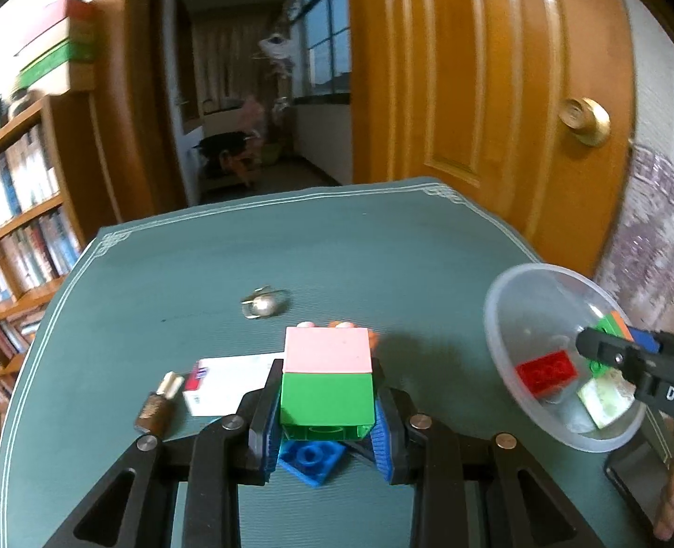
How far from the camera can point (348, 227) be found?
0.423 meters

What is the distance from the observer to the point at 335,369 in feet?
0.313

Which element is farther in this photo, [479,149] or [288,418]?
[479,149]

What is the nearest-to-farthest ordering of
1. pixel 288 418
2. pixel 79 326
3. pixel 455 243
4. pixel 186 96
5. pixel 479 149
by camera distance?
pixel 288 418 < pixel 79 326 < pixel 455 243 < pixel 479 149 < pixel 186 96

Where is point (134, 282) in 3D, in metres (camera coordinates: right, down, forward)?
(-0.276, 0.008, 0.321)

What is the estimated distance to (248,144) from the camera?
2313mm

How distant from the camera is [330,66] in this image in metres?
2.542

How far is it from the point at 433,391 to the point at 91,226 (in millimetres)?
840

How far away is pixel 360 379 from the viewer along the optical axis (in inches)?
3.67

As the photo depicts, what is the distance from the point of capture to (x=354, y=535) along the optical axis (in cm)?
12.5

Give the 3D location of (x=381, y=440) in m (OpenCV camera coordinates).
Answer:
(0.014, 0.049, 0.075)

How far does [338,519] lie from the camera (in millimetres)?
135

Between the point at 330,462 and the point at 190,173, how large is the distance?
251.9 cm

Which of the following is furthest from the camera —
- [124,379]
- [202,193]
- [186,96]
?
[186,96]

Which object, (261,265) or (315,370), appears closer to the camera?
(315,370)

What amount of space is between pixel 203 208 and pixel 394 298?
1.319 feet

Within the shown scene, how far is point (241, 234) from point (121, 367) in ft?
0.846

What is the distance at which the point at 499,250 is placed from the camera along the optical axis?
1.256 feet

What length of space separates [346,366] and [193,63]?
4.483m

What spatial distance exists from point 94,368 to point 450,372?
14.01 inches

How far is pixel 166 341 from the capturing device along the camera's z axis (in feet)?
0.813

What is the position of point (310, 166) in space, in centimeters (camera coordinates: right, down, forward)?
(-33.1, -139.6, 353.9)
